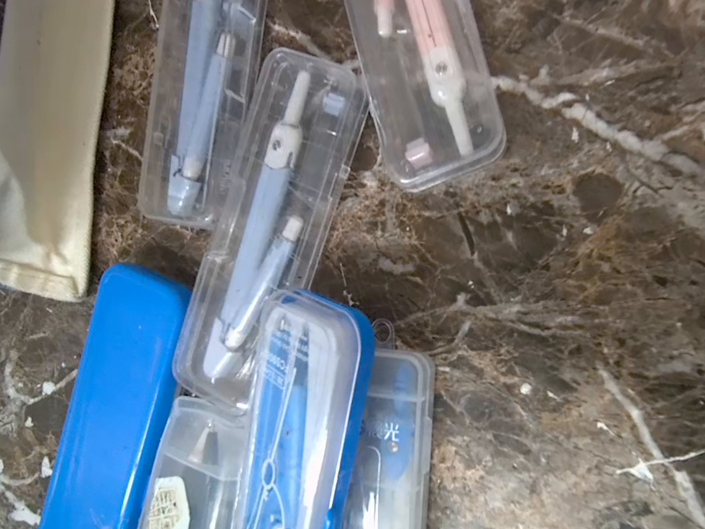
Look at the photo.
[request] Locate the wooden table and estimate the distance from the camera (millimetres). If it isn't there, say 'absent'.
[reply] absent
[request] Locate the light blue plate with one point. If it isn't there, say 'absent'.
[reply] absent
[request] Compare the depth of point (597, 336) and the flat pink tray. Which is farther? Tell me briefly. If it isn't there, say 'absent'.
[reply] absent
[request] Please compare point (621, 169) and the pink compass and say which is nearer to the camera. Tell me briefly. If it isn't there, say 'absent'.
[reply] Point (621, 169) is nearer the lens.
